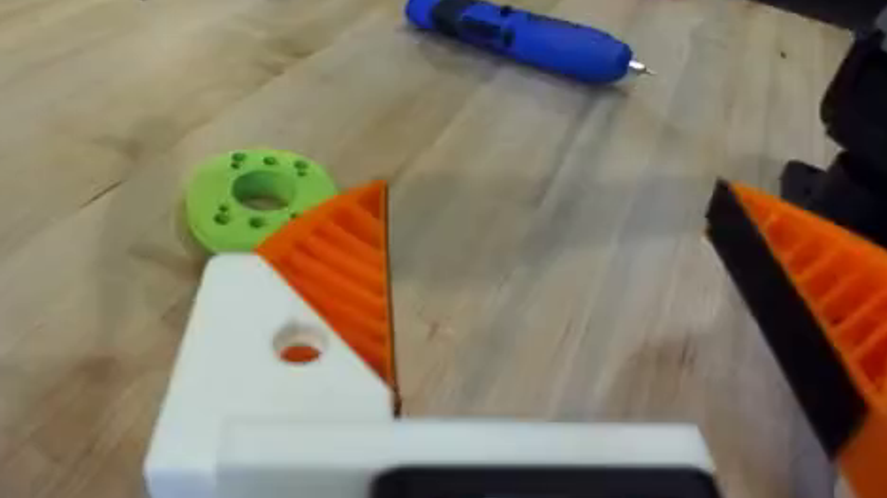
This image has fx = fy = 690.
Physically, the blue screwdriver at pixel (565, 48) is about twenty-three centimetres in length.
In reality, the blue screwdriver at pixel (565, 48) is four centimetres wide.
